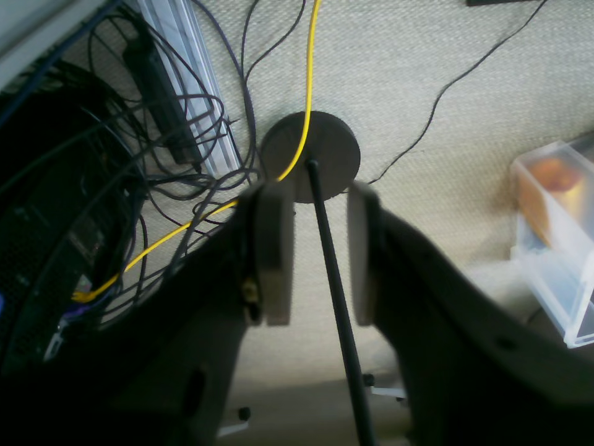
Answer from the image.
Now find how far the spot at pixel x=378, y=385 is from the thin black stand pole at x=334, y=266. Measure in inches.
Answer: 57.2 inches
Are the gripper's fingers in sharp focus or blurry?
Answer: The gripper's fingers are blurry.
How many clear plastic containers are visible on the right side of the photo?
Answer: There is one clear plastic container.
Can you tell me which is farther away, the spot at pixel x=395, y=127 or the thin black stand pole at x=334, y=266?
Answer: the spot at pixel x=395, y=127
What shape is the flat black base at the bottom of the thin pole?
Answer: Round, like a disc
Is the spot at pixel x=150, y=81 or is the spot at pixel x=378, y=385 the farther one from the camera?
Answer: the spot at pixel x=378, y=385
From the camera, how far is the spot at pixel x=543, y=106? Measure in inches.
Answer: 26.8 inches
